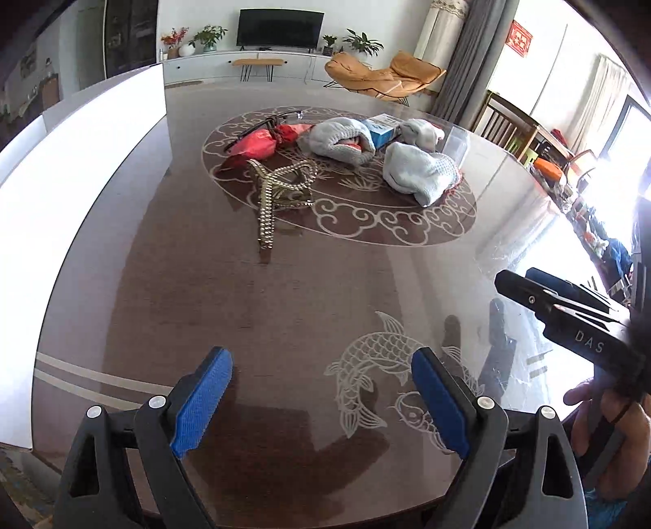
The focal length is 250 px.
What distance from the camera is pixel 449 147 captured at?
10.54 inches

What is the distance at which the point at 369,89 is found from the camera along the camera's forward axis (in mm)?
1336

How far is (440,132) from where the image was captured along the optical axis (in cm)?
32.4

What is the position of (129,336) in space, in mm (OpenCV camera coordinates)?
(-113, 32, 117)

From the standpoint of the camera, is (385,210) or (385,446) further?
(385,210)

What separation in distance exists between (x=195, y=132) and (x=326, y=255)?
252 mm

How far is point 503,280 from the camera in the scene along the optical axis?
0.469 feet

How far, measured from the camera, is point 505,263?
0.711ft

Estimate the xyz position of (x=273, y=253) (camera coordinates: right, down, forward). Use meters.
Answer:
(-0.031, -0.020, 0.167)

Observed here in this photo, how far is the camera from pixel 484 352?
15.3 cm

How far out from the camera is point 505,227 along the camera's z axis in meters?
0.26

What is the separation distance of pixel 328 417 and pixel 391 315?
0.247 ft

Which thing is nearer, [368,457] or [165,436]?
[165,436]

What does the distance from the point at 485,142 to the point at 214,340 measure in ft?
2.66

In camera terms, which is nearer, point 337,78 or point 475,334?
point 475,334

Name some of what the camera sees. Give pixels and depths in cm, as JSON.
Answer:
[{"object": "red crinkled packet", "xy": [254, 144], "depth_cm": 19.8}]

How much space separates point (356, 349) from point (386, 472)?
0.07 m

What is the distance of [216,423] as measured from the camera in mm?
104
